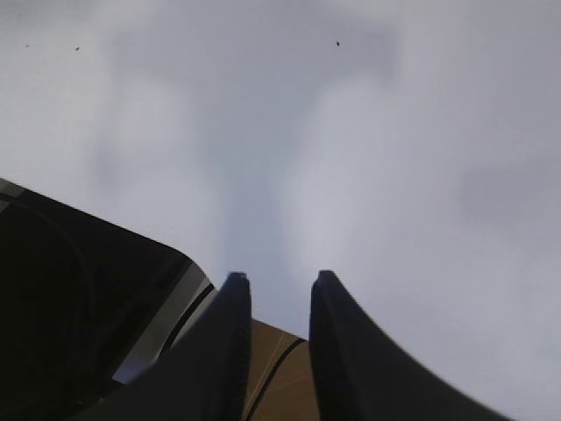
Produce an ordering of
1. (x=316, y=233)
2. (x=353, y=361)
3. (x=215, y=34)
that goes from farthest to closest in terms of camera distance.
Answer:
(x=316, y=233), (x=215, y=34), (x=353, y=361)

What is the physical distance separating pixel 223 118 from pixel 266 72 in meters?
0.038

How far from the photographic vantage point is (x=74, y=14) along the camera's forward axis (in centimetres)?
25.1

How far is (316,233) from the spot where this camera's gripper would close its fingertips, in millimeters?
160

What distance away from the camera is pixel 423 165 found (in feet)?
0.888

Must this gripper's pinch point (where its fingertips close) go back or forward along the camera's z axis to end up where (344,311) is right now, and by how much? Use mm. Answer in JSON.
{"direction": "back", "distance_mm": 29}

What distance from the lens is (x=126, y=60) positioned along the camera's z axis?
0.257 m

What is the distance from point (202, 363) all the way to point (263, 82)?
20.9cm

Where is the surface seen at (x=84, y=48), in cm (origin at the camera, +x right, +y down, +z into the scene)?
(-11.6, -8.5, 25.5)

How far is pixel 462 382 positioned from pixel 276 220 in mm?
175

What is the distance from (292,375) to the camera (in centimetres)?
33.1

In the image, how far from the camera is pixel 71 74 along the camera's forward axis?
0.847ft

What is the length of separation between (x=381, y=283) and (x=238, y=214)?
0.106 meters

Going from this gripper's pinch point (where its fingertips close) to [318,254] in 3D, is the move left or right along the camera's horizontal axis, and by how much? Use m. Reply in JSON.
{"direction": "right", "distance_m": 0.025}

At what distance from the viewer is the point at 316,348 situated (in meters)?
0.103

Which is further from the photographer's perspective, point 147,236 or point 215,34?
point 147,236

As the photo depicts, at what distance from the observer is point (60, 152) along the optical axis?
268 mm

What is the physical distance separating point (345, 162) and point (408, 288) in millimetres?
96

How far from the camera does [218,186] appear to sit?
0.273 metres

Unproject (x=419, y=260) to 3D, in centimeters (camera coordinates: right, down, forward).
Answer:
(9.0, 4.3, 28.4)

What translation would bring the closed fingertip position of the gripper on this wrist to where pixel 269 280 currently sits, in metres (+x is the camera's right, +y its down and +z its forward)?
(-0.007, 0.032, 0.165)

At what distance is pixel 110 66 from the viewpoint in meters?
0.257

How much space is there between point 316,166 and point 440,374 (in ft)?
0.559

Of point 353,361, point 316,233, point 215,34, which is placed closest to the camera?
point 353,361

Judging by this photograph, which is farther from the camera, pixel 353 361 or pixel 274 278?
pixel 274 278

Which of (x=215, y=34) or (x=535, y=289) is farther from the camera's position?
(x=535, y=289)

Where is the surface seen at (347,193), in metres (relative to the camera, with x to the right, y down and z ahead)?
(0.042, 0.000, 0.274)
